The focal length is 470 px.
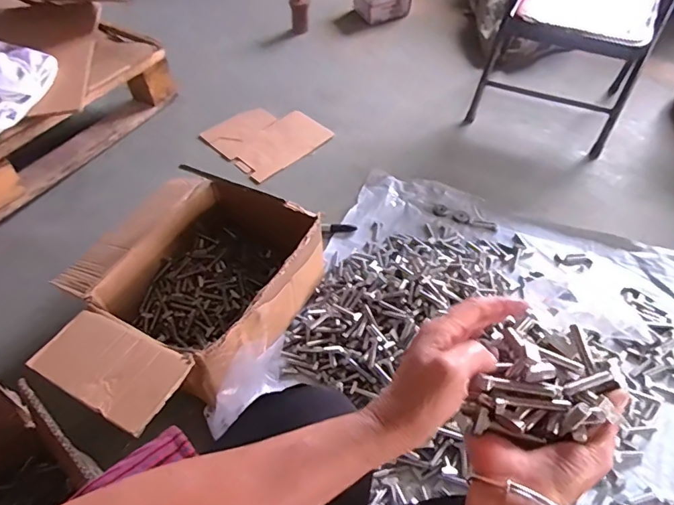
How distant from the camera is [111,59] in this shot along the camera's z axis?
1.164m

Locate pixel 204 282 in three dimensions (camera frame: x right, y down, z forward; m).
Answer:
(-0.242, 0.054, 0.843)

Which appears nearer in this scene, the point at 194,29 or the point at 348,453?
the point at 348,453

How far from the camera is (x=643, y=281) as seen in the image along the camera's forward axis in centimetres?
96.7

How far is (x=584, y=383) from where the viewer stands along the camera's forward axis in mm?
381

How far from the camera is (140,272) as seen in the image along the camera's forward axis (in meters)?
0.809

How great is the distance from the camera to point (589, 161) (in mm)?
1207

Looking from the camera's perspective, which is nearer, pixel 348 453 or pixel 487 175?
pixel 348 453

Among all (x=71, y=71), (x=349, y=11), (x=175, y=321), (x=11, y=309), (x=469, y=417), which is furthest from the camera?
(x=349, y=11)

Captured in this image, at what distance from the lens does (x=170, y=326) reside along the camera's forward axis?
805 millimetres

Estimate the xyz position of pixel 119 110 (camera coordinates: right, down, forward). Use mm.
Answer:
(-606, -397, 1272)

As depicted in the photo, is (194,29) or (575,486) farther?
(194,29)

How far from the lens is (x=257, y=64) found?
56.89 inches

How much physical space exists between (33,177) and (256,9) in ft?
3.075

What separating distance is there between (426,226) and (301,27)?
956 millimetres

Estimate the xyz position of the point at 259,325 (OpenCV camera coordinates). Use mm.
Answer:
(-125, 117, 746)

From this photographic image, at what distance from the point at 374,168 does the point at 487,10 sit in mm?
738

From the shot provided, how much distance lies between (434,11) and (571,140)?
2.550 ft

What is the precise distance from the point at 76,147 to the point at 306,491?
1173 millimetres

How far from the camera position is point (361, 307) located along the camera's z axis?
0.854 metres

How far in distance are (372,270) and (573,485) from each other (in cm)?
61.2

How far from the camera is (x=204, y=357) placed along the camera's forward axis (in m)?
0.648

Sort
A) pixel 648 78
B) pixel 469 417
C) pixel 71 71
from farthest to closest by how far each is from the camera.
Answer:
1. pixel 648 78
2. pixel 71 71
3. pixel 469 417
